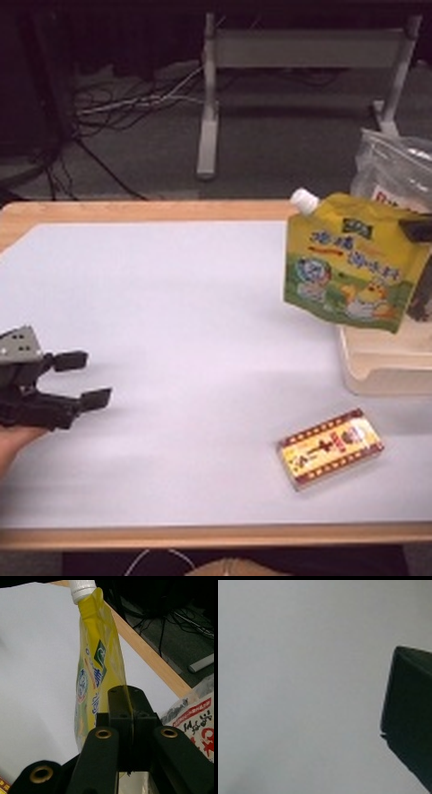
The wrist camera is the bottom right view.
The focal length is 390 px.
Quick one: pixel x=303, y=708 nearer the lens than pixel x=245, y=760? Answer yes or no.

No.

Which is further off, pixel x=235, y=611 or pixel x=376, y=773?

Pixel x=235, y=611.

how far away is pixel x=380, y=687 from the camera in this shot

Around 0.240 m.

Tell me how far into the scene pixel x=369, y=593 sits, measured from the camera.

Around 0.303 m.

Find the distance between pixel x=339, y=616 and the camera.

Around 0.270 m.

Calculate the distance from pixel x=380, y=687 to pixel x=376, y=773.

Around 0.059 m.

